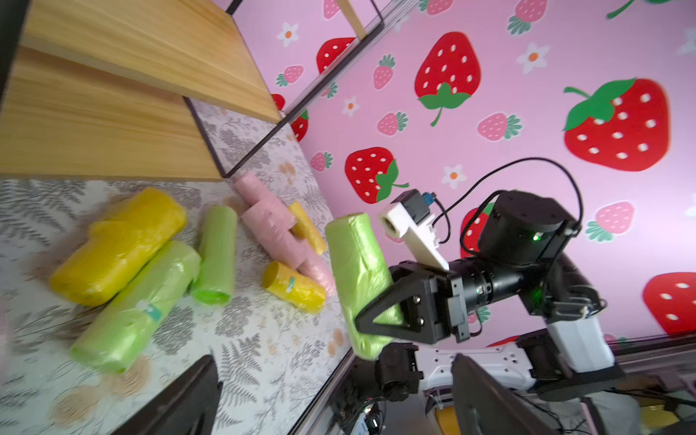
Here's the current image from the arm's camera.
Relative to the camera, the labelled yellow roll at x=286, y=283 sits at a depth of 44 centimetres.
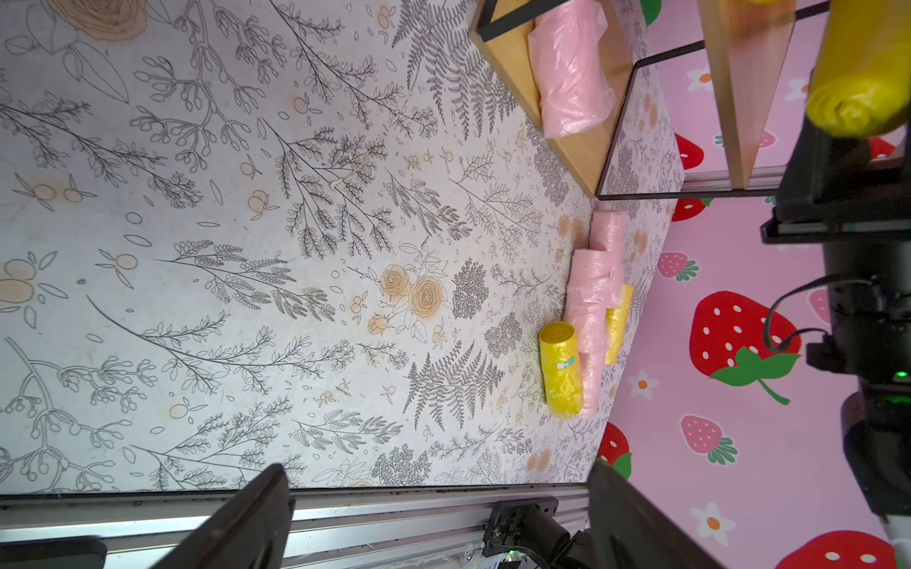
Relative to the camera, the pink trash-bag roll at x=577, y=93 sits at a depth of 32 centimetres.
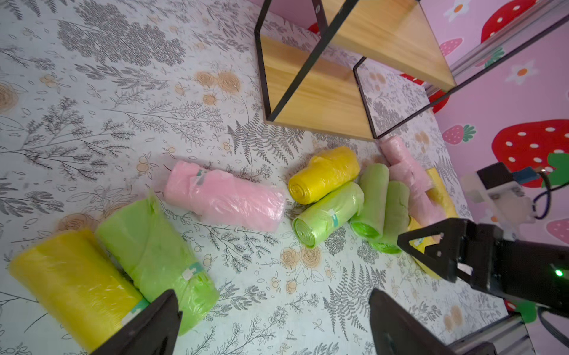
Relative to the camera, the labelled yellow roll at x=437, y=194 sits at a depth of 46 centimetres.
